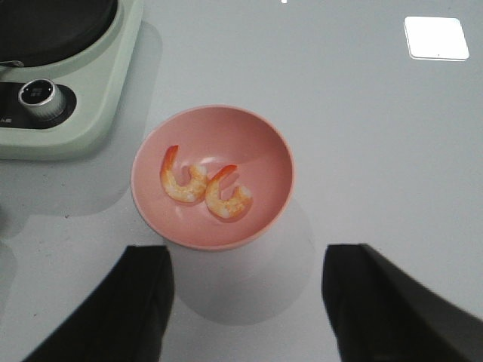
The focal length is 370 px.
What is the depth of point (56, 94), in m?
0.33
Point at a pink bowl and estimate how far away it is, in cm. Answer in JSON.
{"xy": [215, 136], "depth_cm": 35.1}
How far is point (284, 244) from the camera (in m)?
0.34
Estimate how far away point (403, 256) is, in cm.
32.8
